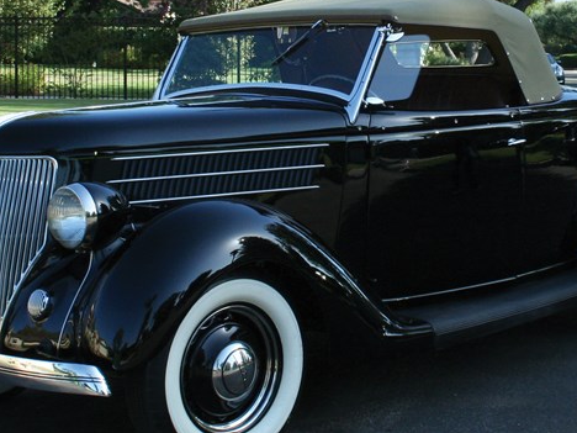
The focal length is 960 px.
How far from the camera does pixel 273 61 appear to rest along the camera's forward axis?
4550 millimetres

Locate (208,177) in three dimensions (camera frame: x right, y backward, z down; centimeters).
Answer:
(-31, -380, -16)

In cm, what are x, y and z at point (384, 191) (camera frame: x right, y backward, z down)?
(42, -421, -11)

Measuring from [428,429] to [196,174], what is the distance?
139 cm

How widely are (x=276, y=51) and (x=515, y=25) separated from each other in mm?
1417

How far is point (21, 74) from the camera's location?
82.0 ft

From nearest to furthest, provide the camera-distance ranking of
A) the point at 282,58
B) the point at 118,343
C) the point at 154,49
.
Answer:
the point at 118,343
the point at 282,58
the point at 154,49

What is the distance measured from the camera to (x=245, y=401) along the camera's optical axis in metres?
3.58

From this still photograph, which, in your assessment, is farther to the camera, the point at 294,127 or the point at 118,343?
the point at 294,127

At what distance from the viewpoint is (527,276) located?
4.95m

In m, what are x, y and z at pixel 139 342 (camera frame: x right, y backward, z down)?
(-0.49, -3.16, 0.41)

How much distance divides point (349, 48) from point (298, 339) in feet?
4.78

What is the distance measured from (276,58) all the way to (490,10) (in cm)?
123

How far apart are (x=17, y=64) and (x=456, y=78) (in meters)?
21.0

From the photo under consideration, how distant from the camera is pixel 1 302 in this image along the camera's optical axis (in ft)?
11.5

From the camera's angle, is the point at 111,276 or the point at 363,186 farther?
the point at 363,186

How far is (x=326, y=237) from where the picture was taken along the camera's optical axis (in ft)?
13.3

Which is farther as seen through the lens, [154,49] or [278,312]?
[154,49]

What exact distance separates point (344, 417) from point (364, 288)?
60 cm

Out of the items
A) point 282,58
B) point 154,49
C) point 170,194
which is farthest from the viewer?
point 154,49

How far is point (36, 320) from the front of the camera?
333 centimetres

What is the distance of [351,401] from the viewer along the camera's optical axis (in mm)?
4276

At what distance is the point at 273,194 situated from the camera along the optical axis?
3.94 m
